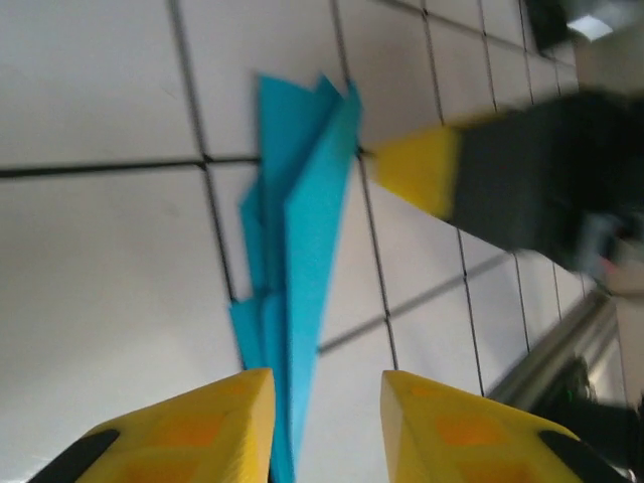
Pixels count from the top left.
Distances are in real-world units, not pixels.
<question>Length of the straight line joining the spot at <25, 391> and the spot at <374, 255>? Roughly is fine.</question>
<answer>17 cm</answer>
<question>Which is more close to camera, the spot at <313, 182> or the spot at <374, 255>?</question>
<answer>The spot at <313, 182></answer>
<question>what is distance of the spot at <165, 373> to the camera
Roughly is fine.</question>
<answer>15 cm</answer>
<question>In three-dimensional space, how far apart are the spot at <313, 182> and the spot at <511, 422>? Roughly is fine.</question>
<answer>14 cm</answer>
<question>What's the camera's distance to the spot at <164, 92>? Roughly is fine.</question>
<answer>16 cm</answer>
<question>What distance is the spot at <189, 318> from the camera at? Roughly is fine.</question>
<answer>16 cm</answer>
